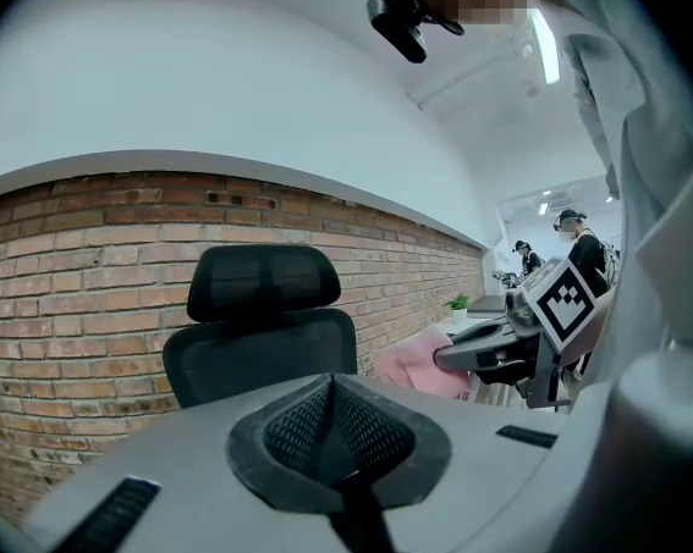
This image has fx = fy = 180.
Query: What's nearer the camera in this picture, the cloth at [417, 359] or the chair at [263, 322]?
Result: The cloth
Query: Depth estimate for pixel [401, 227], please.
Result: 1180 millimetres
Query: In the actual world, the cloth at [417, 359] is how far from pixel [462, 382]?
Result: 72 millimetres
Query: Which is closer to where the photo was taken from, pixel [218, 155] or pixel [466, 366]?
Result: Pixel [466, 366]
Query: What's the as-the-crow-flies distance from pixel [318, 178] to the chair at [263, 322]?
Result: 546 millimetres
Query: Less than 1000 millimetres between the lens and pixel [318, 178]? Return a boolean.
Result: True
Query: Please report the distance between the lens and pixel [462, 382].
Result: 201 millimetres
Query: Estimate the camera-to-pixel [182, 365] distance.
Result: 332 millimetres
